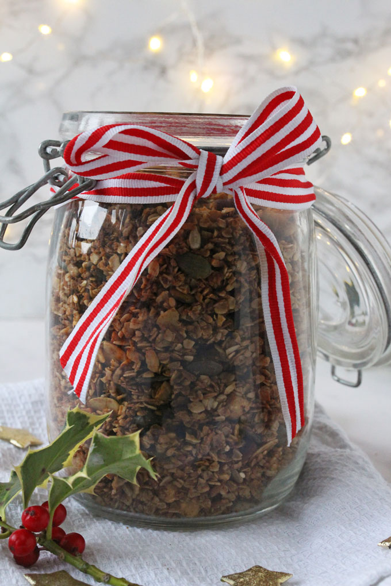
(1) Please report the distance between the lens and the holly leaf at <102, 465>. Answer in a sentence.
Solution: In this image, the depth of the holly leaf at <102, 465> is roughly 41.1cm.
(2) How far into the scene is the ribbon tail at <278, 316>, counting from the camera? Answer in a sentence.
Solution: From the viewpoint of this photo, the ribbon tail at <278, 316> is 43.4cm away.
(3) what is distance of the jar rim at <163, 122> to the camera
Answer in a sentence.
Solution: The z-distance from the camera to the jar rim at <163, 122> is 43.8cm.
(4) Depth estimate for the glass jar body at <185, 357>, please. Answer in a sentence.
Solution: Measured from the camera, the glass jar body at <185, 357> is 42.3cm away.
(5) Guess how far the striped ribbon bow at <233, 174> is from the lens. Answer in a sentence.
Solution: The depth of the striped ribbon bow at <233, 174> is 41.6cm.
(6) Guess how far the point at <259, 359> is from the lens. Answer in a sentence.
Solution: The distance from the camera to the point at <259, 359> is 43.8cm.
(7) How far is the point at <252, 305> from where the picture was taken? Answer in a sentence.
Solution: The distance from the camera to the point at <252, 305> is 43.2cm.
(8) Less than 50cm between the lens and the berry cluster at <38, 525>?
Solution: Yes.
